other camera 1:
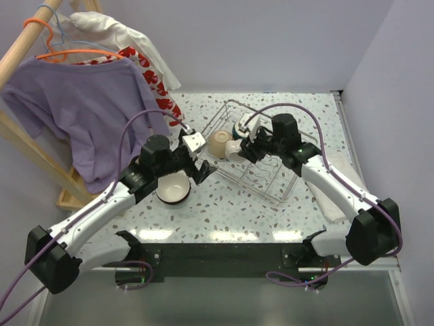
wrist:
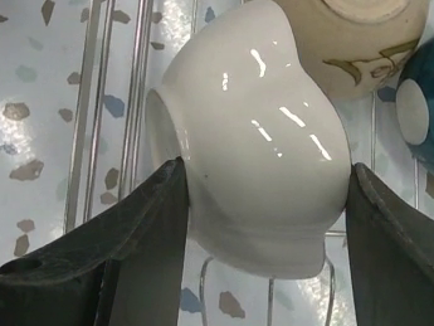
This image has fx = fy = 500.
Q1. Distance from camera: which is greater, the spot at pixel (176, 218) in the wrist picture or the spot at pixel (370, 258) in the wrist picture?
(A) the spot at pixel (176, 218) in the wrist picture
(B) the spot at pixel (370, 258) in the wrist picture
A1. A

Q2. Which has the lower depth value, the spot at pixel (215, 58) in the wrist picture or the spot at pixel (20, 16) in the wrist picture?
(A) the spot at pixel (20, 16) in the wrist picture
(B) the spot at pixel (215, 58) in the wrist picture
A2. B

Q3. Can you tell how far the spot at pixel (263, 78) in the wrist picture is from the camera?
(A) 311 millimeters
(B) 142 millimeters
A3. B

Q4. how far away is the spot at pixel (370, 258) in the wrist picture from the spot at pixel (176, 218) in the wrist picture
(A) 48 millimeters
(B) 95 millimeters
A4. A

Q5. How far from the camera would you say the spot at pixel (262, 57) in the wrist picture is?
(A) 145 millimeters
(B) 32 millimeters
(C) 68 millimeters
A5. A

